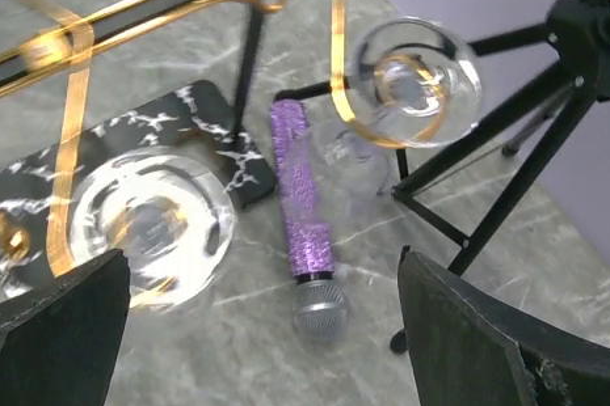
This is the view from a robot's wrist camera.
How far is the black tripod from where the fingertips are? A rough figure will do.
26cm
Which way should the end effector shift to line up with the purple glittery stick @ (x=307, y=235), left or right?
right
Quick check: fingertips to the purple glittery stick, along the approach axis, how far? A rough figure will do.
21cm
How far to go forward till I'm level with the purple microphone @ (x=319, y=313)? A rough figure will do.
13cm
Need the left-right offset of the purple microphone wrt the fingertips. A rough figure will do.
4cm to the right
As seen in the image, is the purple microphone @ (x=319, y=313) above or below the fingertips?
below
